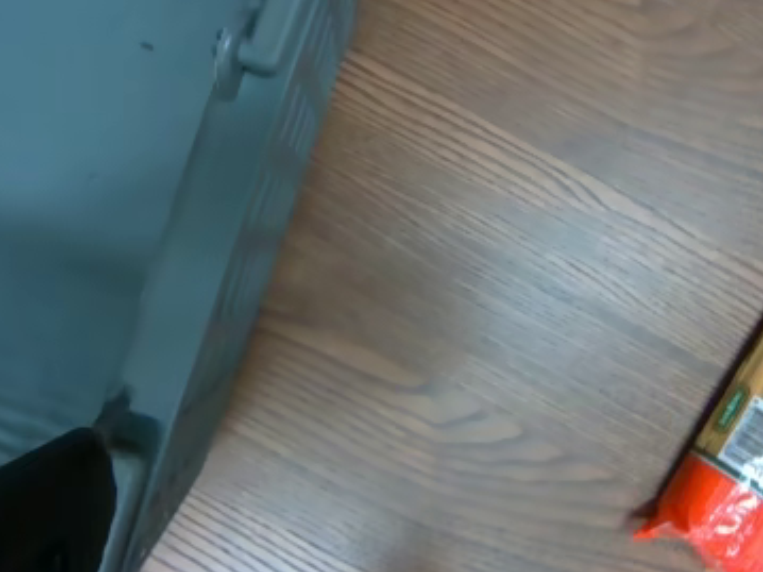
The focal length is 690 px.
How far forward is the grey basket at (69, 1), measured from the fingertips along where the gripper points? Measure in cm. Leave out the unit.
36.0
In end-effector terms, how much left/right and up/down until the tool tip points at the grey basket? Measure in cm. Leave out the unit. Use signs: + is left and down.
(+24.0, -1.2)
